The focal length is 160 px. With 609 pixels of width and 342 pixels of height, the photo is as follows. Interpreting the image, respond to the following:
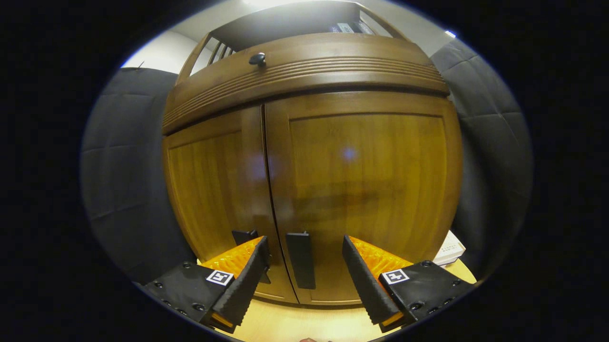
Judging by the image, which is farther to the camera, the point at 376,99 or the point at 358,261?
the point at 376,99

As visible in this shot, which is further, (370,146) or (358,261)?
(370,146)

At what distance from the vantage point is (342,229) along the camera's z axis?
19.1 cm

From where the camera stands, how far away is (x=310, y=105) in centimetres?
17.0

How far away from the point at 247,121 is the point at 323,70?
13.1cm

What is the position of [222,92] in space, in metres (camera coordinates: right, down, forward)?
(-0.137, -0.154, 0.189)

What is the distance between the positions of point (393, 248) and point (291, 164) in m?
0.209

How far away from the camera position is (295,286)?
0.757ft

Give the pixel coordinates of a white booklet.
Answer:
(449, 251)

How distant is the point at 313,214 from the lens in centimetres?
19.4

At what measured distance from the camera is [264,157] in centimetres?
19.4

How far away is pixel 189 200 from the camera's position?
24.1 cm

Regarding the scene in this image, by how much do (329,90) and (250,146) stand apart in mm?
133

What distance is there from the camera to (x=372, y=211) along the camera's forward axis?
178mm

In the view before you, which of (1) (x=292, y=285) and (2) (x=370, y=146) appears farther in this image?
(1) (x=292, y=285)

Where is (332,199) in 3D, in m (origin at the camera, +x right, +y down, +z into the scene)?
(0.033, 0.036, 0.186)

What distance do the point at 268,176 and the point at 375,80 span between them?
0.204 m

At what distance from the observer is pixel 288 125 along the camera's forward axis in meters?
0.180
